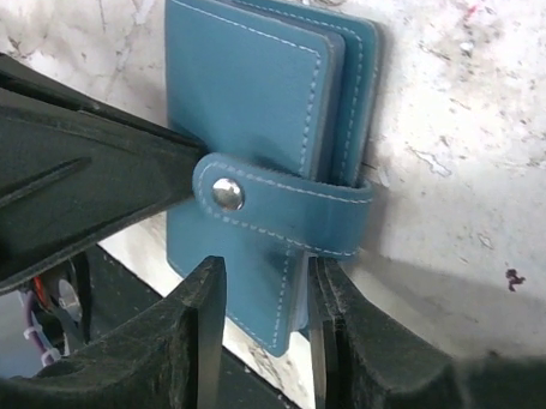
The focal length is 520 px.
The distance separating the card holder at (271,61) from the fingertips is 5.7cm.
